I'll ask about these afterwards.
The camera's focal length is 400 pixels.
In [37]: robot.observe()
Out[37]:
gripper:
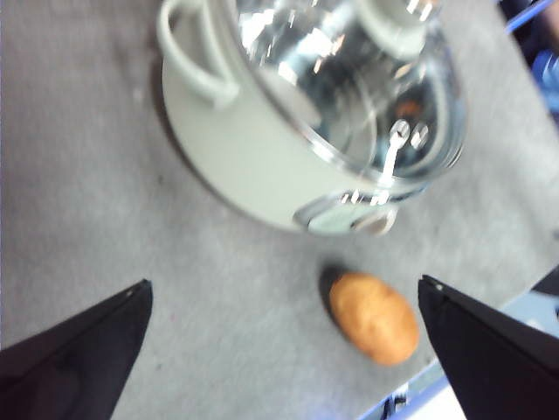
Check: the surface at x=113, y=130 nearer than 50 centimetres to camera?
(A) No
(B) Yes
B
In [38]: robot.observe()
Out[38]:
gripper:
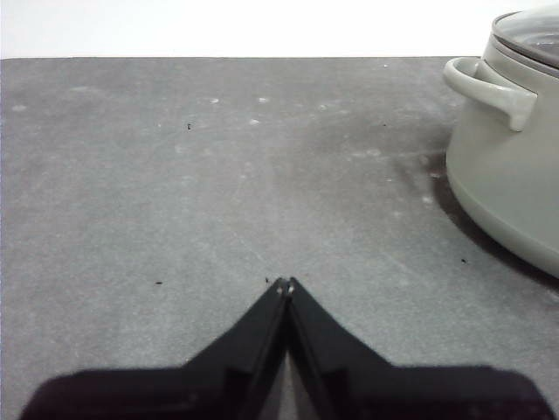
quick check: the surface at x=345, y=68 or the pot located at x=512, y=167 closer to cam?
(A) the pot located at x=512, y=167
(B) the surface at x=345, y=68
A
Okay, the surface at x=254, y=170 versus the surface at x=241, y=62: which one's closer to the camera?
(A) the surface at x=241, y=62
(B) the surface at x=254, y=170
B
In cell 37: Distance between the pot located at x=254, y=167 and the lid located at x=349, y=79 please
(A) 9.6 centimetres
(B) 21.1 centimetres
B
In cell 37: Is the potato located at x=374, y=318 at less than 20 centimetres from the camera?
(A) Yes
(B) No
B
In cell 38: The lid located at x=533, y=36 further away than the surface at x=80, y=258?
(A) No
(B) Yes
B
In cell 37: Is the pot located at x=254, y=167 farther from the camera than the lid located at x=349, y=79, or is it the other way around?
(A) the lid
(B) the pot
A
